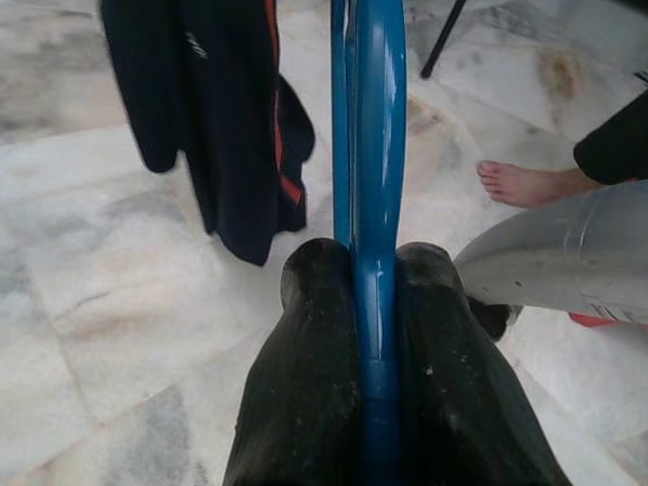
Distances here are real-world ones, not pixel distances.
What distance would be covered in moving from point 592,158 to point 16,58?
1136 millimetres

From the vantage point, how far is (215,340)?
30.18 inches

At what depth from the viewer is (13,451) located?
0.66 meters

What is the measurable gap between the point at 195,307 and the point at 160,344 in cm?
8.3

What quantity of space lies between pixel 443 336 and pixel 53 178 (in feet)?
3.04

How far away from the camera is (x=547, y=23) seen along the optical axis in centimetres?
109.6

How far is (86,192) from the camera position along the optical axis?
81.1 cm

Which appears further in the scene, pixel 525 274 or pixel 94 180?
pixel 94 180

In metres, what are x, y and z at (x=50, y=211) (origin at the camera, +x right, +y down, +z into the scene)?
(-0.498, -0.057, 0.791)

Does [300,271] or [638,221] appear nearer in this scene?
[300,271]

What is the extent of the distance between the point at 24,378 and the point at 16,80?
0.59 meters

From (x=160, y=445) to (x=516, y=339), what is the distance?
26.71 inches

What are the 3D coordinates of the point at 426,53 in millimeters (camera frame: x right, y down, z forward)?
(242, -449, 1020)

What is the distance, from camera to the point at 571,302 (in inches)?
12.57

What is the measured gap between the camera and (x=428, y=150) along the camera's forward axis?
935 millimetres

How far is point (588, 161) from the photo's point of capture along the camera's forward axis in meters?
0.77

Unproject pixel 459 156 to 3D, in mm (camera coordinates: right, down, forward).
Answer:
(297, -189, 940)

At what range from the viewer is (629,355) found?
0.86 metres

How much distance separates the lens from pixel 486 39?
105.5 cm

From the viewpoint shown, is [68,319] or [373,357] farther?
[68,319]

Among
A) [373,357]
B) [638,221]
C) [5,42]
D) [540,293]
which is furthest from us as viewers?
[5,42]

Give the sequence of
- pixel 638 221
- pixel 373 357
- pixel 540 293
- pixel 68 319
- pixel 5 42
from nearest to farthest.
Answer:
pixel 373 357
pixel 638 221
pixel 540 293
pixel 68 319
pixel 5 42

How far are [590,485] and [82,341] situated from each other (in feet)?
3.04
